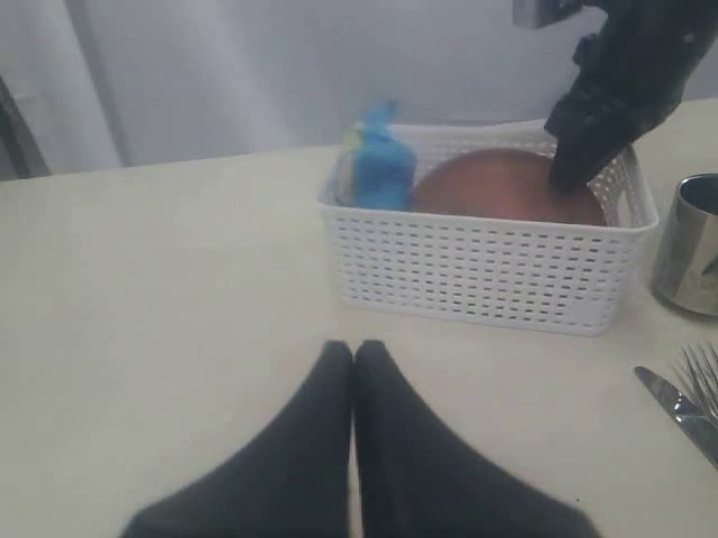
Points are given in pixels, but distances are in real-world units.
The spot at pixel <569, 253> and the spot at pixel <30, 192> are 0.564 m apart.
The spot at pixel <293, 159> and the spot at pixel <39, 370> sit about 0.353 m from each other.
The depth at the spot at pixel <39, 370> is 0.382 m.
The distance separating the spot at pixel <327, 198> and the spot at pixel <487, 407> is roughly 0.171 m.
